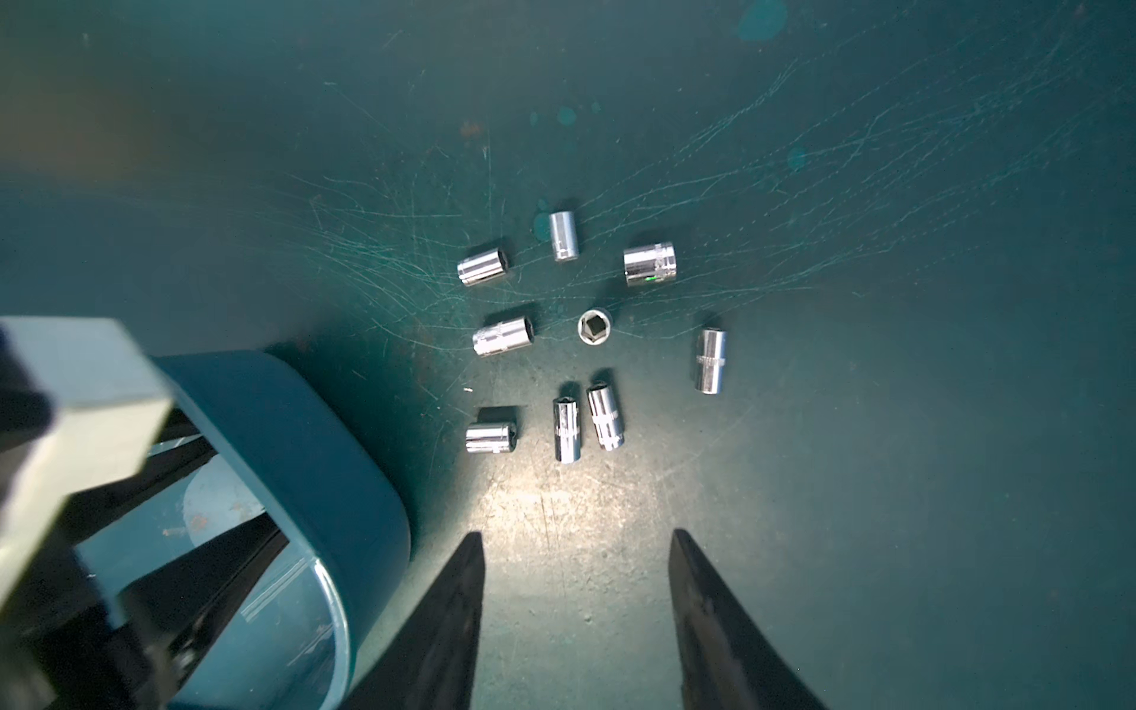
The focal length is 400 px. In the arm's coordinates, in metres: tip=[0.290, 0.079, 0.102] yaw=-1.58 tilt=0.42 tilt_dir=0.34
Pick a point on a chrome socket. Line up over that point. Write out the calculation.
Chrome socket: at (503, 336)
Spot straight below the gripper: (607, 447)
Gap right in the image: about -0.047 m
Gap up in the image: about 0.049 m
Image right, in the arm's axes = (cos(yaw), sin(yaw)) = (cos(-1.58), sin(-1.58)) = (-0.009, -1.000)
Image up, in the arm's axes = (-sin(yaw), cos(yaw)) = (1.000, -0.009)
Move = gap right * image right + gap up * image up = -0.047 * (-0.009, -1.000) + 0.049 * (1.000, -0.009) = (0.049, 0.047) m
Target = tip + move = (0.290, 0.079) + (0.049, 0.047) = (0.339, 0.126) m
Length of the move = sqrt(0.049^2 + 0.047^2) = 0.068 m
Lined up already (within 0.02 m)? 0.068 >= 0.02, so no
